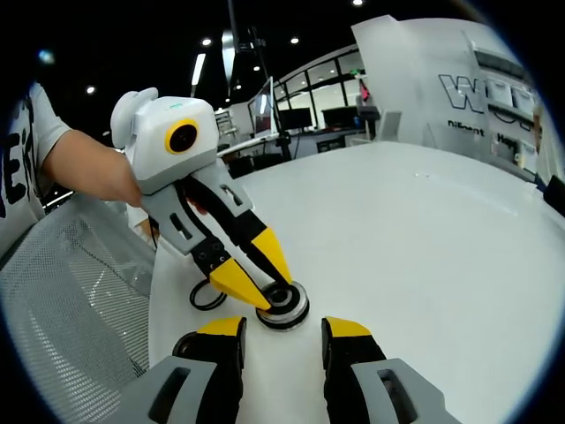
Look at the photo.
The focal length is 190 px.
Of pixel x=338, y=71 and pixel x=390, y=106, which sits deeper in the scene?
Answer: pixel x=338, y=71
Which of these is closer to the viewer: pixel x=197, y=109 or pixel x=296, y=336?
Answer: pixel x=197, y=109
If I'm looking through this camera, how far away is the metal wheel @ x=284, y=306? [centimetres]
Answer: 12.9
What's the range from the camera to pixel x=267, y=333? [centimetres]
Answer: 13.0
Does pixel x=183, y=111 fall at a range of less than 20 centimetres from the camera? Write 1 for yes and 0 for no.
Answer: 1
